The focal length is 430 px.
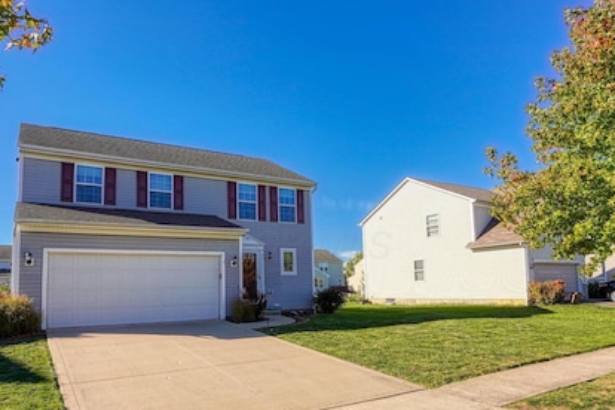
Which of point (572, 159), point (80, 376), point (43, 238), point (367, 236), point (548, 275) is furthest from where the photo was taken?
point (367, 236)

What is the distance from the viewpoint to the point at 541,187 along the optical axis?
884 centimetres

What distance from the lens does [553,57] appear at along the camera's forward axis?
10.2 metres

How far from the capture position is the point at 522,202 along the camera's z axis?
912 cm

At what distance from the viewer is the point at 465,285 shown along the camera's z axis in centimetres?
2365

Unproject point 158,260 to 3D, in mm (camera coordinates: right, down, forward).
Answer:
(-4877, 1859, 13855)

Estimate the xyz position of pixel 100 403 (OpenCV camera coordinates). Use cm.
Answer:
(-279, 268, 552)

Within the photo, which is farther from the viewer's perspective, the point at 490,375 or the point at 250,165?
the point at 250,165

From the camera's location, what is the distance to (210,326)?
12775 millimetres

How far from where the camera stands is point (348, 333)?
11405 millimetres

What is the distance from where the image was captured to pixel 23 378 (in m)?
6.63

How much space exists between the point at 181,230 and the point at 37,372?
7.47 metres

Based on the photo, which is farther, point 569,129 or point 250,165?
point 250,165

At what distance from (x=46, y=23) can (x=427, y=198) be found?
2382 centimetres

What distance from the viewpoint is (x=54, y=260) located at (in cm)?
1244

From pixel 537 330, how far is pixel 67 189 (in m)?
15.4

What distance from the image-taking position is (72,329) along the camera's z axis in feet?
39.1

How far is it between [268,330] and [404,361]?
5.03 metres

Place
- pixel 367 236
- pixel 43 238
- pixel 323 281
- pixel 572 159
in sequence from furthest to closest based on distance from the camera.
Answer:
1. pixel 323 281
2. pixel 367 236
3. pixel 43 238
4. pixel 572 159

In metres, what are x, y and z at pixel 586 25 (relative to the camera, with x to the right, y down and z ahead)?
(5.41, -3.43, 8.96)

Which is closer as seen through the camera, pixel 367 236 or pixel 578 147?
pixel 578 147

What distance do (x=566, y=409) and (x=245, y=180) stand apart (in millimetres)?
14641

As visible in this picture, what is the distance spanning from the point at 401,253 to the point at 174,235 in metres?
16.9
